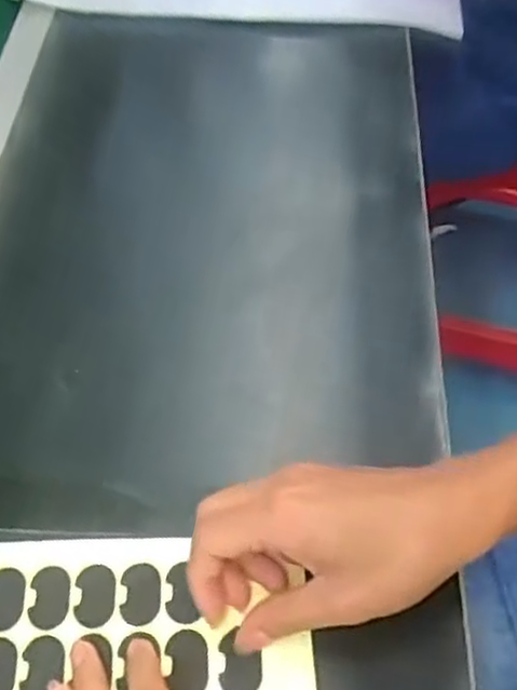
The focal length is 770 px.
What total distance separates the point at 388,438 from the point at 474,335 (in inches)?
30.07

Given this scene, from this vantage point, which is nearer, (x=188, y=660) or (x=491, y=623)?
(x=188, y=660)

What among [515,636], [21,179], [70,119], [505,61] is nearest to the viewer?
[515,636]

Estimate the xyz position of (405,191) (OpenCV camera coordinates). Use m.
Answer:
(0.102, -0.107, 0.540)

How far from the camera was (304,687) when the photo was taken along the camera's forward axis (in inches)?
13.56

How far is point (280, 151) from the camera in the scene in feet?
2.01

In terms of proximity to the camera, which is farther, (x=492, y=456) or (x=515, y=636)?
(x=515, y=636)

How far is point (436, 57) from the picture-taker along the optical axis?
0.72 m

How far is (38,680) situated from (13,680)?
0.45 inches

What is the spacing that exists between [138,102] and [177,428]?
1.056 ft

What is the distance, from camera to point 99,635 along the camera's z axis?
362 millimetres

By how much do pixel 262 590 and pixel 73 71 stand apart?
1.437 ft

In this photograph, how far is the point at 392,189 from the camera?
1.795ft

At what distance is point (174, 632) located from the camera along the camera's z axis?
365 millimetres

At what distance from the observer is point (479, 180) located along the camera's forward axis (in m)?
0.92

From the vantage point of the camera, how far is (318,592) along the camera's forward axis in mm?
334

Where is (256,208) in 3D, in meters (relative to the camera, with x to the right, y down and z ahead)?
(-0.002, -0.095, 0.532)

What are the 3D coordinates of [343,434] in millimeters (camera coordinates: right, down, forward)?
(47, 49, 431)

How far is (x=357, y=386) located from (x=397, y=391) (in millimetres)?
22

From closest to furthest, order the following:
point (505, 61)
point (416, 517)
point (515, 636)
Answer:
1. point (416, 517)
2. point (515, 636)
3. point (505, 61)

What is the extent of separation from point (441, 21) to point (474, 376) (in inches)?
21.76

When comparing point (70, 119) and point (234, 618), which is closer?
point (234, 618)

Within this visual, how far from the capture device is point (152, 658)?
1.135 feet
